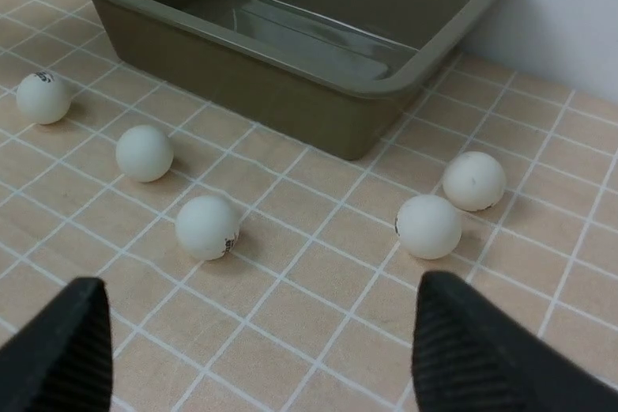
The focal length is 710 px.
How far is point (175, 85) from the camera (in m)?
0.593
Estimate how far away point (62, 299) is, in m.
0.106
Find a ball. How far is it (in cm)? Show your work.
Pixel: (430, 224)
Opposite edges: (394, 226), (461, 226)
Span in pixels = 461 − 394 = 67 px
Real span ≈ 4.0 cm
Depth = focal length × real span ÷ span in pixels = 710 × 4.0 ÷ 67 = 42.4 cm
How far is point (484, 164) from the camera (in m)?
0.464
